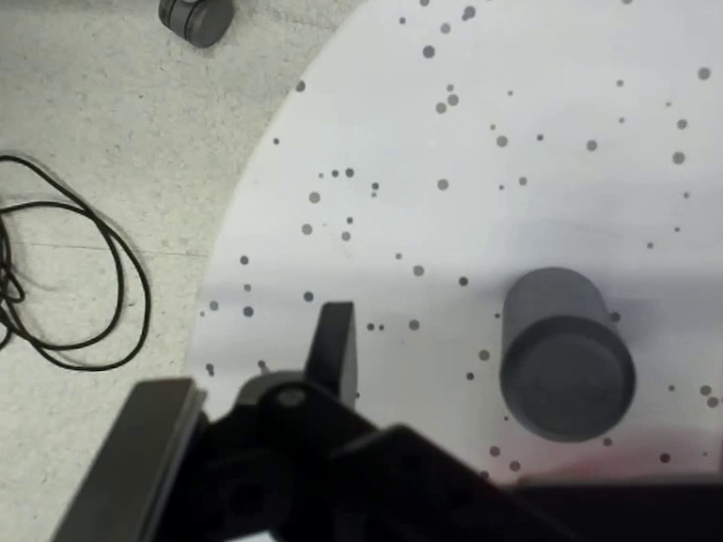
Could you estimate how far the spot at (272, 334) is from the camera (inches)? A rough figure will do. 8in
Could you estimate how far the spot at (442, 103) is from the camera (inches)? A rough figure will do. 7in
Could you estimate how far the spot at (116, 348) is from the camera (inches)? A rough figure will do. 34in
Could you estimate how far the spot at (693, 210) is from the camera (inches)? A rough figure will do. 7in
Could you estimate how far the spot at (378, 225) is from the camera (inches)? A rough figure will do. 8in
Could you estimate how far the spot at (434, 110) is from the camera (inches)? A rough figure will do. 7in
